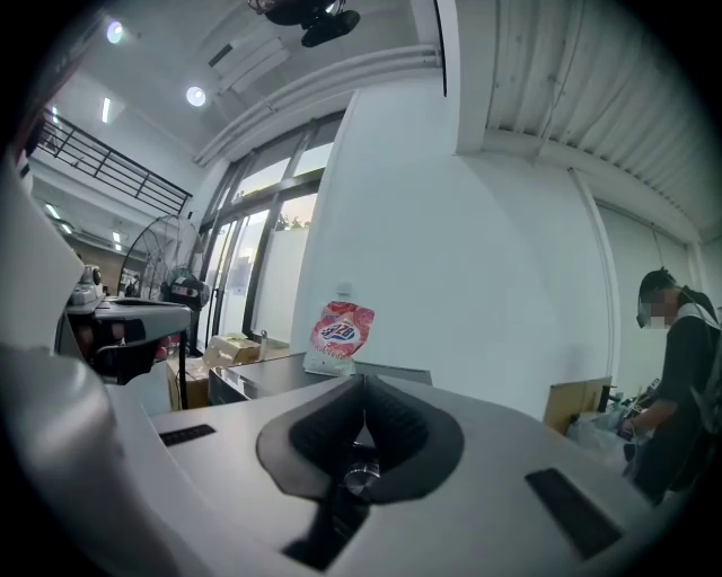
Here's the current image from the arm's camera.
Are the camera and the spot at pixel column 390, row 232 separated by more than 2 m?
no
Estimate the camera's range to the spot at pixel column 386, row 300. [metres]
about 1.051 m
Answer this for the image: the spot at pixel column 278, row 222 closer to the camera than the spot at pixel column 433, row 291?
no
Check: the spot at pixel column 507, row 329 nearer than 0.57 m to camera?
no
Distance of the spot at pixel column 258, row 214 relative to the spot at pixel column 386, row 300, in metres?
about 2.427 m
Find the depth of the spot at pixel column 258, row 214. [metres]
about 2.229 m
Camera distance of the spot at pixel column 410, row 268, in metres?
about 1.043 m
